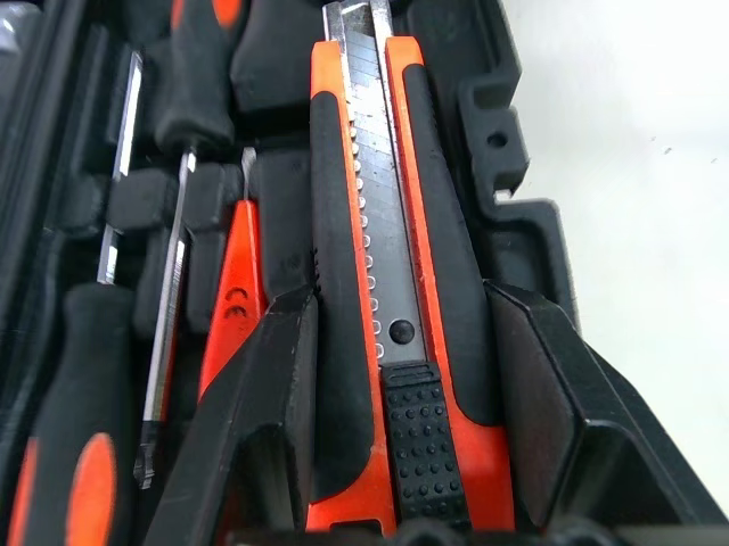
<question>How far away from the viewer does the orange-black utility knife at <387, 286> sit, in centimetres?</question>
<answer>10.6</answer>
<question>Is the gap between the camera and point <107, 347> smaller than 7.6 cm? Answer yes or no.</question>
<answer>no</answer>
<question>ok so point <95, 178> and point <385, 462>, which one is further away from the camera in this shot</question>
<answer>point <95, 178></answer>
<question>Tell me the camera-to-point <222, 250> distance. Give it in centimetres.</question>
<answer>12.0</answer>
